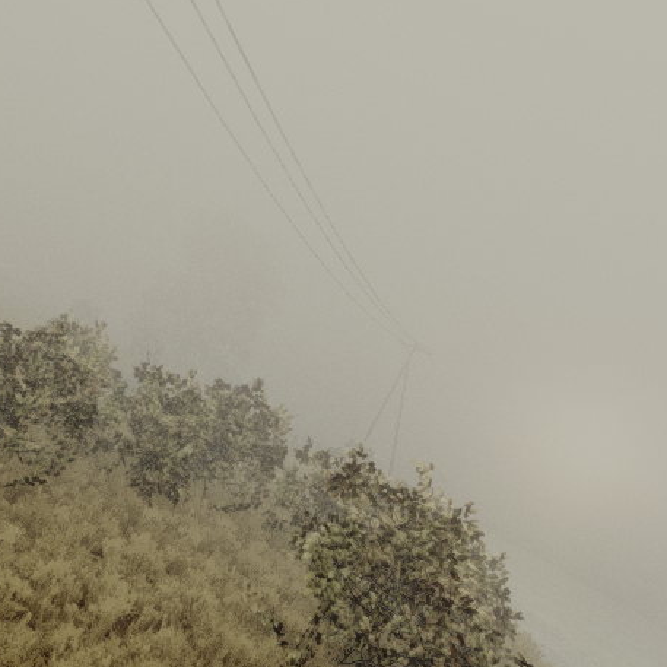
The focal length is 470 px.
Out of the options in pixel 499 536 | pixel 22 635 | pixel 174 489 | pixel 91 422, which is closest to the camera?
pixel 22 635

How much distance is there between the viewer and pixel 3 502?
25.0 feet

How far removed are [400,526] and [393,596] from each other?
996 millimetres

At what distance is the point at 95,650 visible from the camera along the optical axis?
5350 mm

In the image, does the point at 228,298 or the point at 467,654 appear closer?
the point at 467,654

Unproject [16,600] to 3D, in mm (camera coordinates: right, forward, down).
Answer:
(-3921, 5555, 3296)

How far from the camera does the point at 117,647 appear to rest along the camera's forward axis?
5545 millimetres

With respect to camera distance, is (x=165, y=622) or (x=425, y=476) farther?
(x=425, y=476)

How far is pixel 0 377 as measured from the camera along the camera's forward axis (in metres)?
7.81

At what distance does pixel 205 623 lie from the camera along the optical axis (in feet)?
23.6

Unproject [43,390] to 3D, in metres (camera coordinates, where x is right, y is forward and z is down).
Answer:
(-5.58, 8.62, 1.10)

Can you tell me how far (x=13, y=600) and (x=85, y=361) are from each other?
4.38m

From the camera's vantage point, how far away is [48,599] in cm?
604

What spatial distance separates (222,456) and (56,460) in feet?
15.2

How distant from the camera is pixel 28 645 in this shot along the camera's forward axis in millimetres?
5027

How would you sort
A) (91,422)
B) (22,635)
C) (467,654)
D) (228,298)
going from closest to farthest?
1. (22,635)
2. (467,654)
3. (91,422)
4. (228,298)

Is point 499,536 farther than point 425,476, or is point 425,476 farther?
point 499,536
